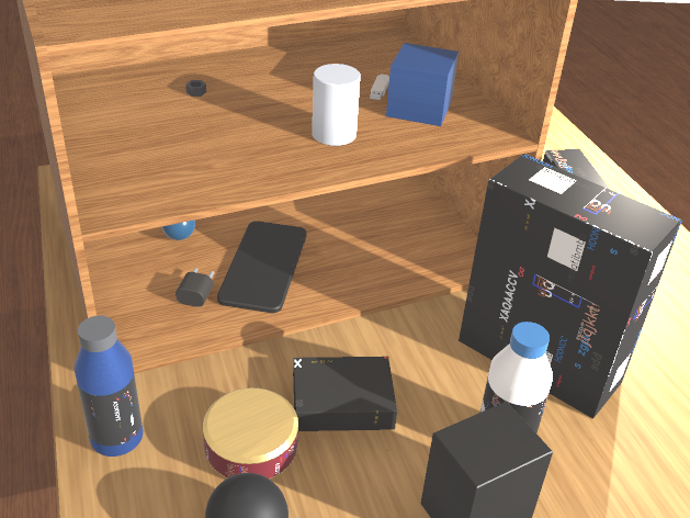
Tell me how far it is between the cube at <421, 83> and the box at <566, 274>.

Approximately 9.7 inches.

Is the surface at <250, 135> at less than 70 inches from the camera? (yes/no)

Yes.

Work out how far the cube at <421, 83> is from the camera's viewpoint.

Approximately 32.9 inches.

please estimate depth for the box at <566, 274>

Approximately 29.0 inches.

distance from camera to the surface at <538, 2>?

Approximately 31.1 inches.

